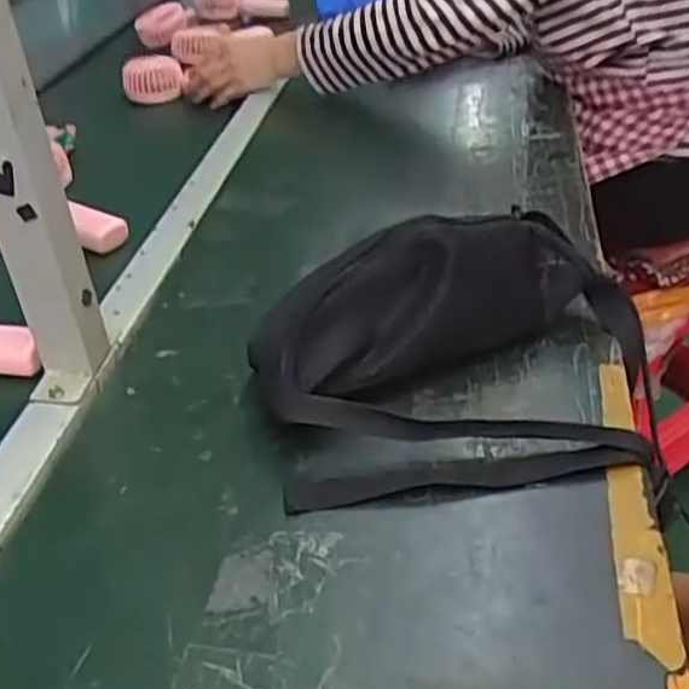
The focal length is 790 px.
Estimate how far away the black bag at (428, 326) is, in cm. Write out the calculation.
Edges: (248, 361), (645, 361)
Physical size ≈ 27.9 cm
Size in the image = 645 - 248 = 397 px
Depth = focal length × physical size / size in the image = 790 × 27.9 / 397 = 55.5 cm
